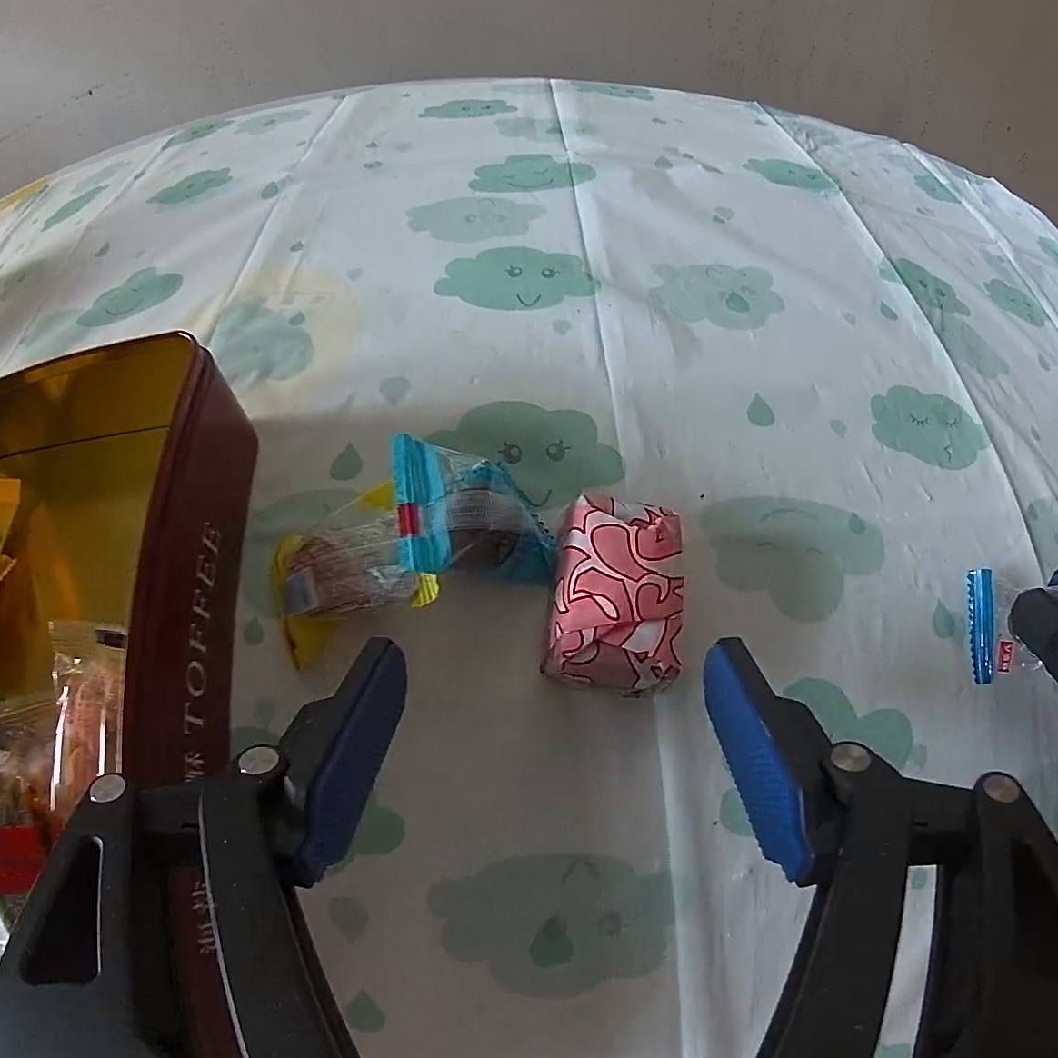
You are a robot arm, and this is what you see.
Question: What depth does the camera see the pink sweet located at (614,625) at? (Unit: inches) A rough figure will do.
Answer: 5 in

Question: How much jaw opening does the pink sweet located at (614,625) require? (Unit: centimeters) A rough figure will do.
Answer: 3 cm

